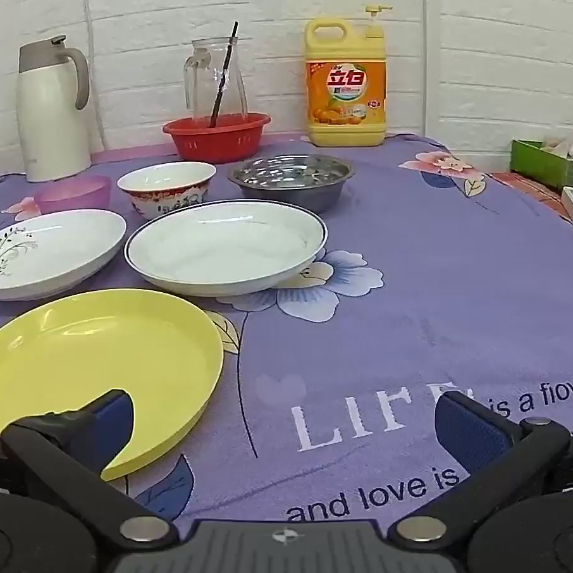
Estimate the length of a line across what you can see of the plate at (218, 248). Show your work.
Real span ≈ 17.0 cm
Edge pixels: (125, 257), (325, 240)
Span in pixels = √((325 - 125)² + (257 - 240)²) = 201 px
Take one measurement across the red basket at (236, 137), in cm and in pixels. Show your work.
Real span ≈ 14.5 cm
Edge pixels: (173, 142), (261, 136)
Span in pixels = √((261 - 173)² + (142 - 136)²) = 88 px
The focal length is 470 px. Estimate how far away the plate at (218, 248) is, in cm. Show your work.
Distance = focal length × real span / span in pixels = 470 × 17.0 / 201 = 39.8 cm
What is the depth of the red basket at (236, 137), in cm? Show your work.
Distance = focal length × real span / span in pixels = 470 × 14.5 / 88 = 77.4 cm
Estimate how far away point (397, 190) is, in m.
0.585
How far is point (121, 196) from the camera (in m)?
0.630
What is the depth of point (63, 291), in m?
0.378
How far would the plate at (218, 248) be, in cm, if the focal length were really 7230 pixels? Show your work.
Distance = focal length × real span / span in pixels = 7230 × 17.0 / 201 = 611.5 cm
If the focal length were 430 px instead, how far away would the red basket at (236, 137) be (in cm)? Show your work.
Distance = focal length × real span / span in pixels = 430 × 14.5 / 88 = 70.9 cm
